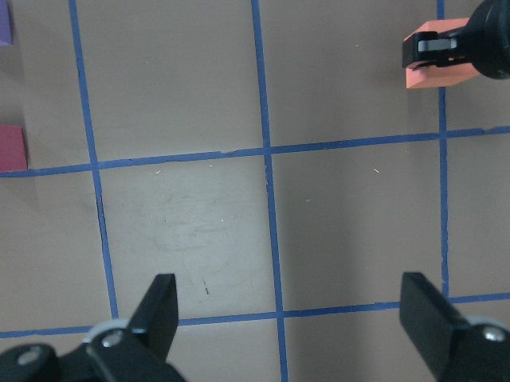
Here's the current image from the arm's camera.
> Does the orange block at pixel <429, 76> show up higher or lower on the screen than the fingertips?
higher
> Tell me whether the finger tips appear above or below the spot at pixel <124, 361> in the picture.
above
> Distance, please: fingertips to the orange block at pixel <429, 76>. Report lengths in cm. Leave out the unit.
33.5
